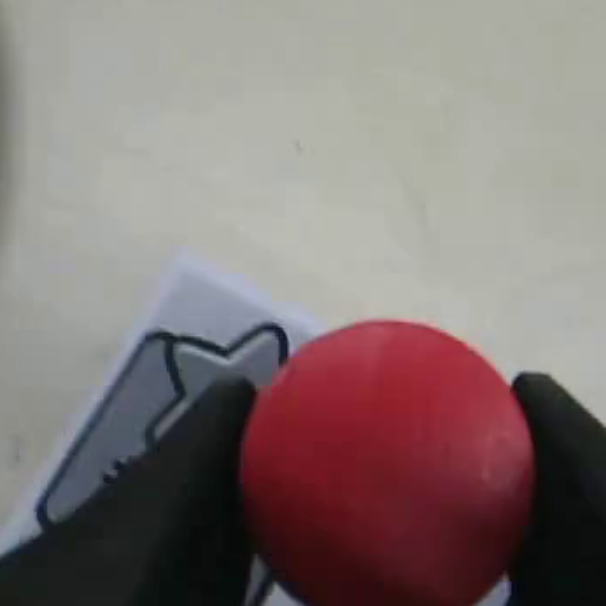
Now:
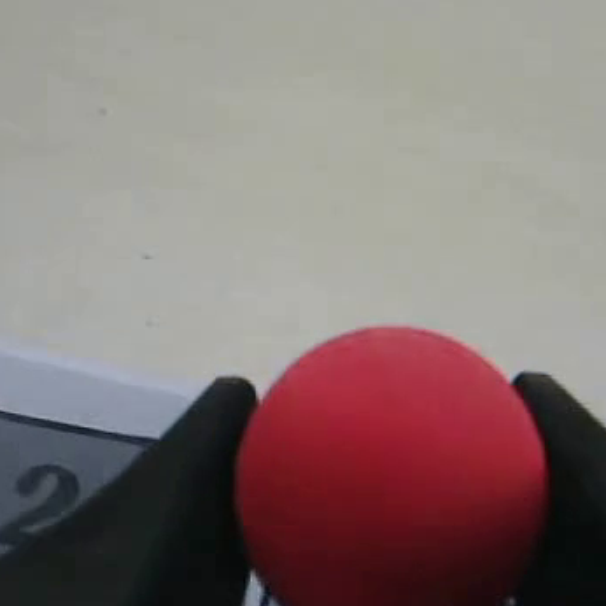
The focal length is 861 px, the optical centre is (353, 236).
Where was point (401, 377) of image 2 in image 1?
moved
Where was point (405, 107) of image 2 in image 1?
out of view
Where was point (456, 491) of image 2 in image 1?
moved
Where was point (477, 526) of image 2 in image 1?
moved
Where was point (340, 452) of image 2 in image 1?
moved
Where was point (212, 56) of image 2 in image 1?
out of view
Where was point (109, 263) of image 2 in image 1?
out of view
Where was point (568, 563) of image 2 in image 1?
on the gripper
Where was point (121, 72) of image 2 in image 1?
out of view
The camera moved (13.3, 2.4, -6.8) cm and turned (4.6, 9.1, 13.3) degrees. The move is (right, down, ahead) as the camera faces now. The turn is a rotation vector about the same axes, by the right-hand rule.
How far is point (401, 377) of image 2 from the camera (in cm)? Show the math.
In image 1: it moved, so can't triangulate
Depth ≈ 9.8 cm
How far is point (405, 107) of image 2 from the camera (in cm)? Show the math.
In image 1: out of view, so can't triangulate
Depth ≈ 30.4 cm
